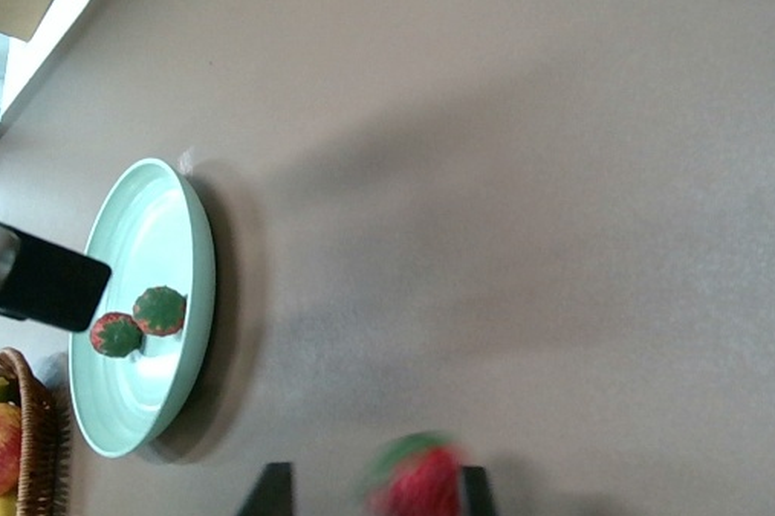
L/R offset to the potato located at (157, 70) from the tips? not in view
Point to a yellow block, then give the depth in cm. not visible
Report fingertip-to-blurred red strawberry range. 1.5 cm
